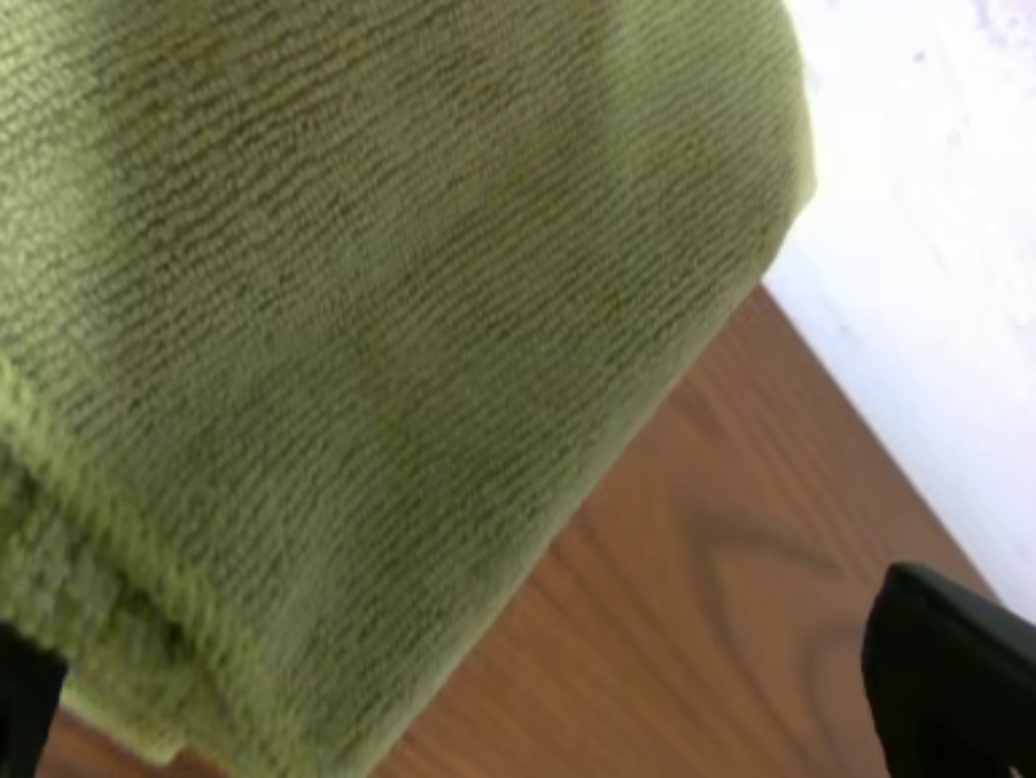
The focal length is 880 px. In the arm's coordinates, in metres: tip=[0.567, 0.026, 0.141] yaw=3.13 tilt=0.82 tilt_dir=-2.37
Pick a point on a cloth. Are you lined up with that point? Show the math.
Cloth: pixel (227, 262)
Where the gripper would land if lowered straight down: (379, 578)
Offset right in the picture: about -0.020 m
Offset up in the picture: about 0.037 m
Picture right, in the arm's axes = (cos(yaw), sin(yaw)) = (cos(3.13), sin(3.13)) = (-1.000, 0.012)
Picture up, in the arm's axes = (-sin(yaw), cos(yaw)) = (-0.012, -1.000)
Move = offset right * picture right + offset up * picture up = -0.020 * (-1.000, 0.012) + 0.037 * (-0.012, -1.000) = (0.020, -0.037) m
New position = tip + move = (0.567, 0.026) + (0.020, -0.037) = (0.587, -0.011) m
Distance to move = sqrt(0.020^2 + (-0.037)^2) = 0.042 m
Lined up (within 0.02 m)? 0.042 >= 0.02, so no
